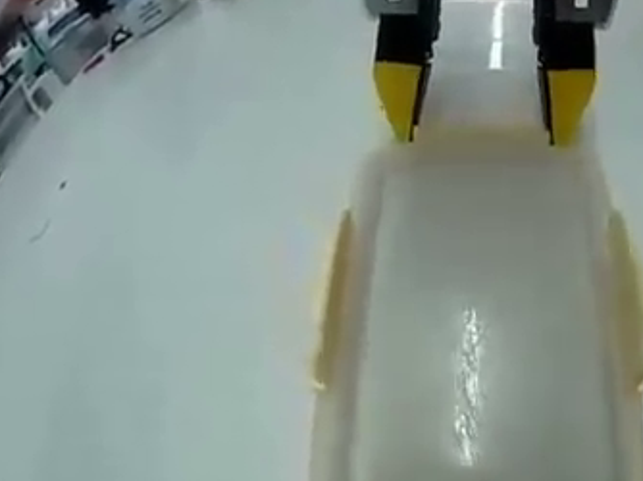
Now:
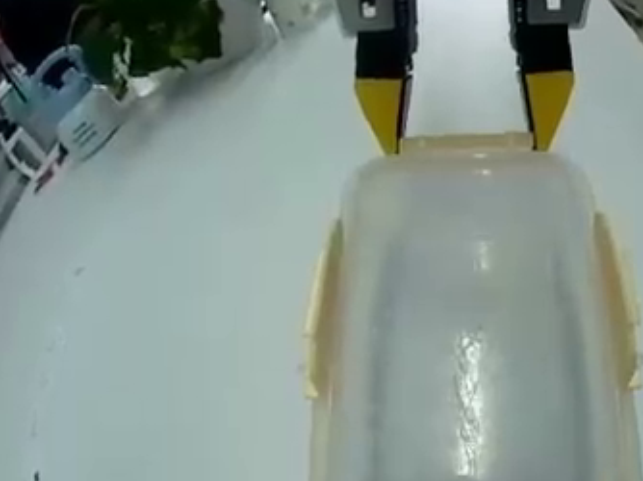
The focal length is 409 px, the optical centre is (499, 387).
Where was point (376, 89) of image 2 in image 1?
moved
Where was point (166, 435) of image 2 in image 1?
[222, 92]
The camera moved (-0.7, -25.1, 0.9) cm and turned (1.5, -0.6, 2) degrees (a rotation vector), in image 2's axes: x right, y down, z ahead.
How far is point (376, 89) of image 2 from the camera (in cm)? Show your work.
Same point in image 1: it moved, so can't triangulate
Estimated depth: about 13.6 cm
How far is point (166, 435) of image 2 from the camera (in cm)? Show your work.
Same point in image 1: (222, 92)
Lens distortion: too large to triangulate
Estimated depth: about 19.9 cm
